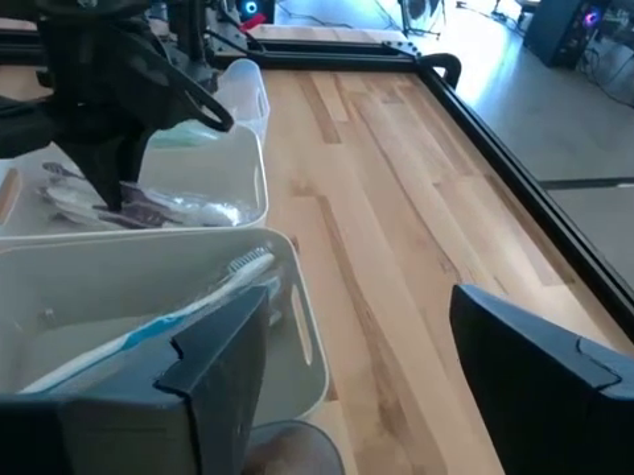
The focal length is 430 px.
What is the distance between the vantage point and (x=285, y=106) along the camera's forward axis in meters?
0.588

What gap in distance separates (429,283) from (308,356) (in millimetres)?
175

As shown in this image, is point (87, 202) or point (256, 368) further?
point (87, 202)

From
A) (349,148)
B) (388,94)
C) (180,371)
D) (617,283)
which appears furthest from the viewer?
(388,94)

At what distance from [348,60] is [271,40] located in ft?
0.421

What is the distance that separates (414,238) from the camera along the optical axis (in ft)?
1.423

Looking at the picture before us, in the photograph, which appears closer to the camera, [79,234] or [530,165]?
[79,234]

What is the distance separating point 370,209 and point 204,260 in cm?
20.8

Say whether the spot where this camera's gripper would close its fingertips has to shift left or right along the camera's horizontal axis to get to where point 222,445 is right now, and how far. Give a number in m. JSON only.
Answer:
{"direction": "left", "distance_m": 0.029}

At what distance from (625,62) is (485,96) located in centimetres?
116.5

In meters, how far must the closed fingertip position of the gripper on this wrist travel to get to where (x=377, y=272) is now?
0.291

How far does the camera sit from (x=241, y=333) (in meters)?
0.079

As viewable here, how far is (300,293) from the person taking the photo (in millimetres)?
277

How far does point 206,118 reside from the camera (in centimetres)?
28.8

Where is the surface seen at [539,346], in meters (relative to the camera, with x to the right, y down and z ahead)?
(0.038, 0.019, 0.073)

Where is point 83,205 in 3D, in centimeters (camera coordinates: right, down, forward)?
(-18.9, -2.6, 35.4)

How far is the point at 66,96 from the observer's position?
282 mm

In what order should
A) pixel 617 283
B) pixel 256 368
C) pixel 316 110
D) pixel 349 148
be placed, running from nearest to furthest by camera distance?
1. pixel 256 368
2. pixel 617 283
3. pixel 349 148
4. pixel 316 110

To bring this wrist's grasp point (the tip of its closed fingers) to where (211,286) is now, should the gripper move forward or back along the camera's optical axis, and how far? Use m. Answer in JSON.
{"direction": "forward", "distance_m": 0.179}

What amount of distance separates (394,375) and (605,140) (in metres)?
2.707

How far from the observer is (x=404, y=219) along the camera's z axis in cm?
45.2

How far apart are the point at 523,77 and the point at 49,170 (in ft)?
10.461

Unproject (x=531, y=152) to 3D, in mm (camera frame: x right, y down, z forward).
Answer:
(1127, -448, 2221)

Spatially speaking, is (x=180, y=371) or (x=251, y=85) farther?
(x=251, y=85)

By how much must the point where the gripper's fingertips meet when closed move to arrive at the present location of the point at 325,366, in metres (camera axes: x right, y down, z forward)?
(-0.009, 0.052, 0.126)

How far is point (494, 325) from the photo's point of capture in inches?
3.40

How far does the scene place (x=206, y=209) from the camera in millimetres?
327
